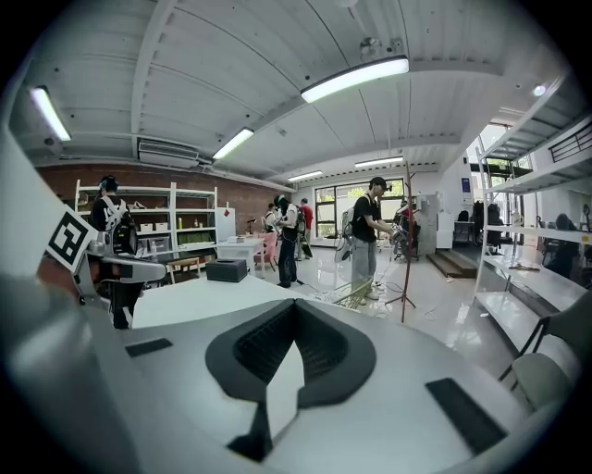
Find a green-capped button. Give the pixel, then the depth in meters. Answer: Not in frame
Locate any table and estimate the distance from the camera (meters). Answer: (184, 302), 0.45 m
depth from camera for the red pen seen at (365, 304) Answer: Red pen not visible
